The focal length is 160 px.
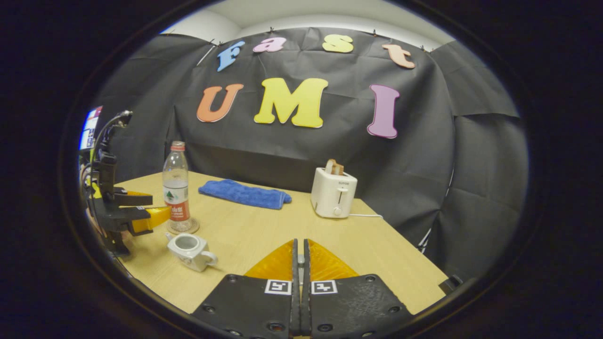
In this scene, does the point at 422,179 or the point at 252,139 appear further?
the point at 252,139

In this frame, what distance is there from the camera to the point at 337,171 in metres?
0.574

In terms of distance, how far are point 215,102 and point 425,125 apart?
117.8 centimetres

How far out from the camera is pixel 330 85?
63.6 cm

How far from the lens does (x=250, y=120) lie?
72.9 cm

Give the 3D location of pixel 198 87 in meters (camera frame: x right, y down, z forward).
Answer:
(-0.748, -0.688, 0.715)

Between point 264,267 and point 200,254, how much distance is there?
0.164m

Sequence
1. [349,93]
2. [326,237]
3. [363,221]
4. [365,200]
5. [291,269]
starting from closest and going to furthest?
[291,269] < [326,237] < [363,221] < [349,93] < [365,200]

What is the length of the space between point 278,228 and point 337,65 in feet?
2.994

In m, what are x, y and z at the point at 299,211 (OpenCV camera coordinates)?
(-0.012, 0.166, 0.546)

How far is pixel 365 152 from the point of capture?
653 mm

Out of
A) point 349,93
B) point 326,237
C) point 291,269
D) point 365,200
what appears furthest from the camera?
point 365,200

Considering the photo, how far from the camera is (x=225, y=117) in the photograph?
73.7 cm

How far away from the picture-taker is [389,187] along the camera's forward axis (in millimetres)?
640

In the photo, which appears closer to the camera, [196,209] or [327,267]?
[327,267]

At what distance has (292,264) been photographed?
0.302ft

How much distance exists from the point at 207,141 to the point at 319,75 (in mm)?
757

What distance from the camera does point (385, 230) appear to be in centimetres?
42.1

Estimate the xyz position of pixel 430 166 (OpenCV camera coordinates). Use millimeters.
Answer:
(596, -29, 512)

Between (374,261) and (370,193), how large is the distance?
489 millimetres

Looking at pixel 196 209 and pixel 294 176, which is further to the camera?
pixel 294 176

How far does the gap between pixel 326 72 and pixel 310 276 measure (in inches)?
34.94

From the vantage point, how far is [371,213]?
0.572m
